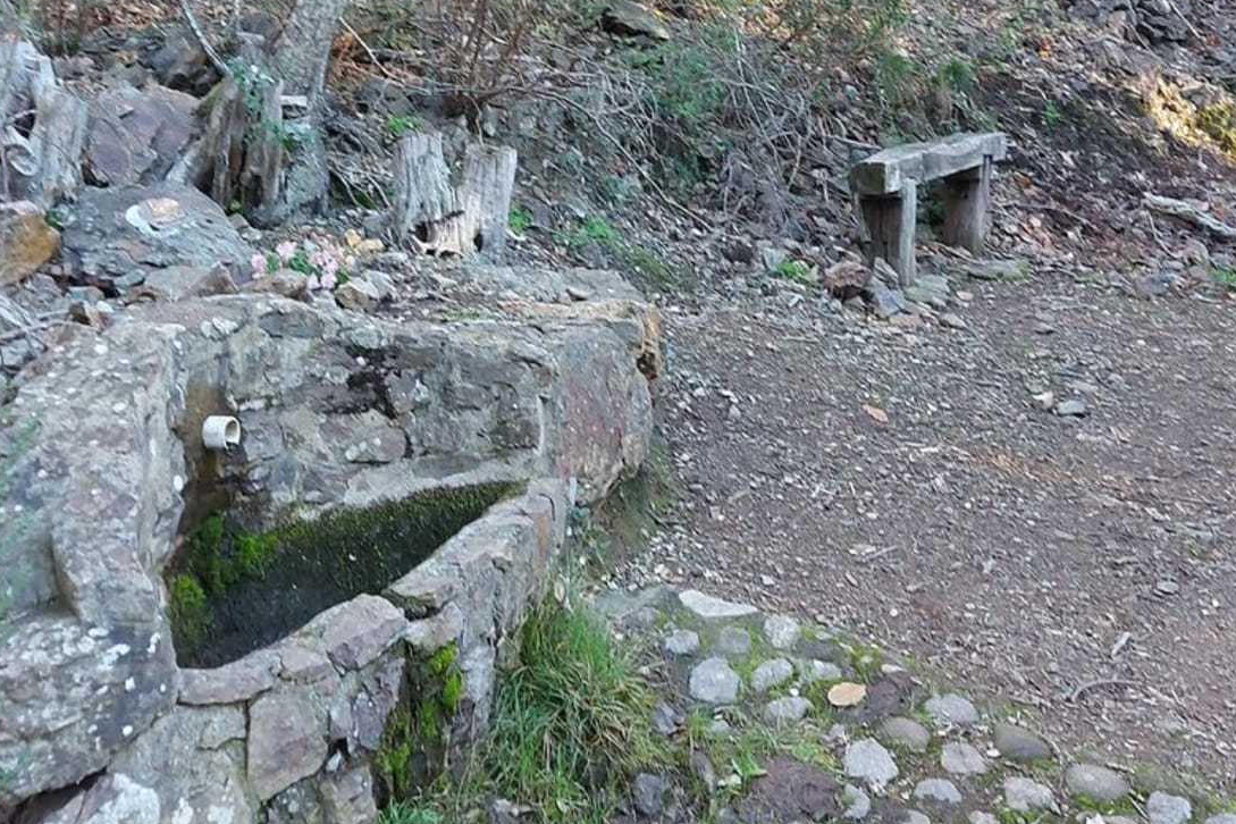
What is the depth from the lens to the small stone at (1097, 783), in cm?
383.6
